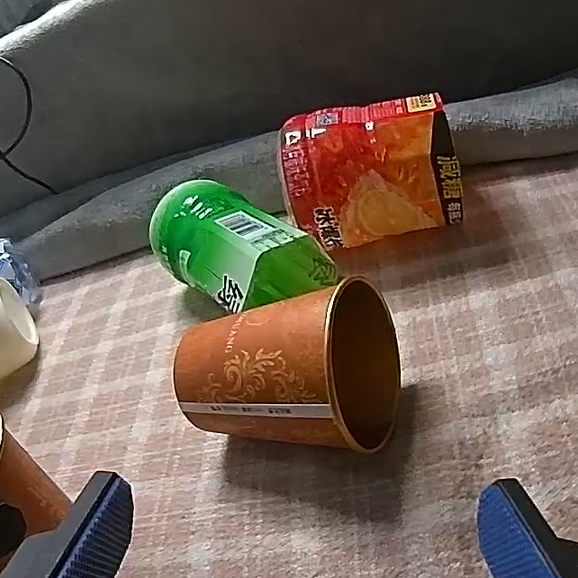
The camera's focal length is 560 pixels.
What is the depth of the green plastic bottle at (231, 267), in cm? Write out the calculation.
Actual size ≈ 5.4 cm
Edges: (213, 298), (266, 213)
Size in pixels = sqrt((266 - 213)^2 + (298 - 213)^2) = 100 px
Distance from the camera = focal length * actual size / size in pixels = 560 * 5.4 / 100 = 30.2 cm
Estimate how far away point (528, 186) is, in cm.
32.9
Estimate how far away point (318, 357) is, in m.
0.199
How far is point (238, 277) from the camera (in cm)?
27.2
